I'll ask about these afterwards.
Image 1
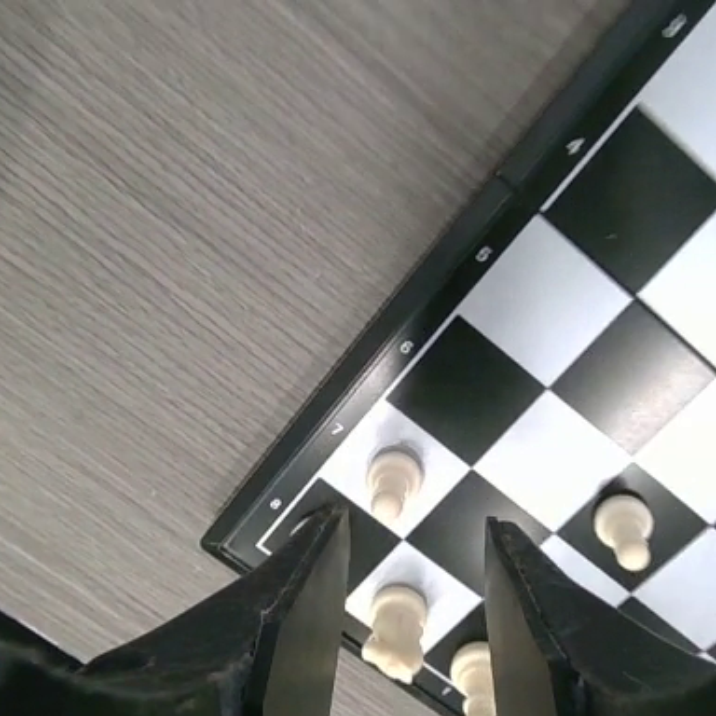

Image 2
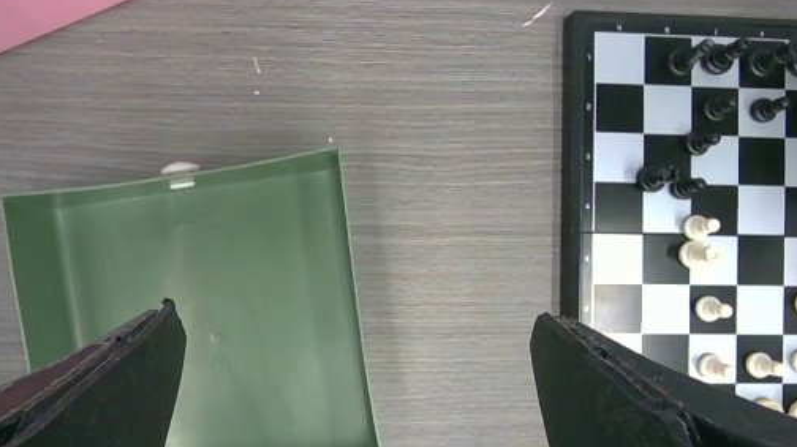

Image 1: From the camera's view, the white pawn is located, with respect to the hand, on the right.
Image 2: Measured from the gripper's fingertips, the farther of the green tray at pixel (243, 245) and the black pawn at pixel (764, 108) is the black pawn.
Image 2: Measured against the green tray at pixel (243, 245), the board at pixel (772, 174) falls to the right in the image.
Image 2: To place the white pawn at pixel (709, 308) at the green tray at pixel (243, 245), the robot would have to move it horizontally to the left in the image.
